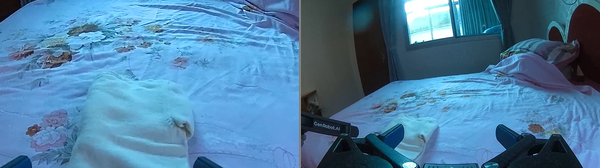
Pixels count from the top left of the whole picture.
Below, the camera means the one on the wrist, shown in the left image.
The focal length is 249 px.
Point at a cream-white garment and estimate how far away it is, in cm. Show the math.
Pixel: (131, 137)
Edges: (78, 131), (192, 134)
Apparent size = √((192 - 78)² + (134 - 131)²) = 114 px
Physical size ≈ 19.0 cm
Depth = focal length · physical size / apparent size = 249 · 19.0 / 114 = 41.5 cm
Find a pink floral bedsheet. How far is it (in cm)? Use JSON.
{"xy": [236, 73], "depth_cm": 57.7}
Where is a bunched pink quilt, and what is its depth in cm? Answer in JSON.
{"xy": [296, 7], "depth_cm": 72.9}
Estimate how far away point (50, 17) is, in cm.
115.7
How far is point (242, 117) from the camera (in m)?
0.45
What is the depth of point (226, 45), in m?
0.71
